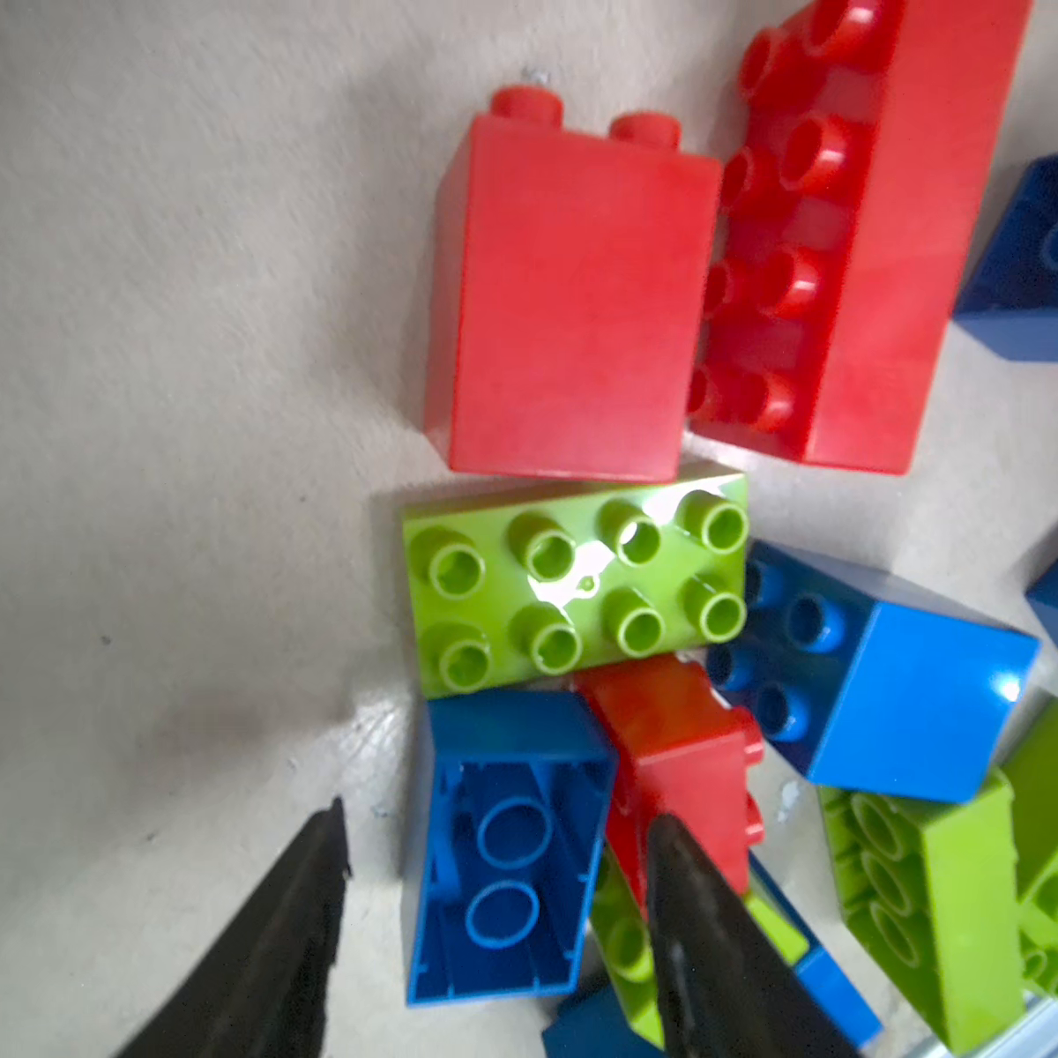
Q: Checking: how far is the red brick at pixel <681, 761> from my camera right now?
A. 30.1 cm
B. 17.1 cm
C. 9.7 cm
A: C
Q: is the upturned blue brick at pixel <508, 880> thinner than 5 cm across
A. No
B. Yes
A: B
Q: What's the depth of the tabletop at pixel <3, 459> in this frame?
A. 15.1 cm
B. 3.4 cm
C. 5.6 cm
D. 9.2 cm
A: D
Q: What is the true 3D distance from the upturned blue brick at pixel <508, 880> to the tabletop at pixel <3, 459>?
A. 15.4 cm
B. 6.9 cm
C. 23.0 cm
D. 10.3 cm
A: D
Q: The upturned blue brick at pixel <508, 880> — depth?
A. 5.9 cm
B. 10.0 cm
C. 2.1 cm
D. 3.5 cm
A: B
